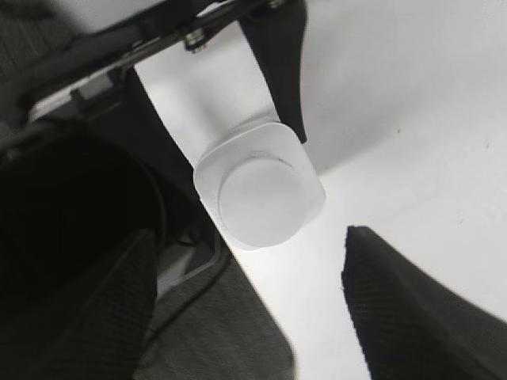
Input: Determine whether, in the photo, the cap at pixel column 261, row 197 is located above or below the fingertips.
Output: above
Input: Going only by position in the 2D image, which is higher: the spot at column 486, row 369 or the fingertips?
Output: the fingertips
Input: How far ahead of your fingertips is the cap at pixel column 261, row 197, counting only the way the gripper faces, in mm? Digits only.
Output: 50
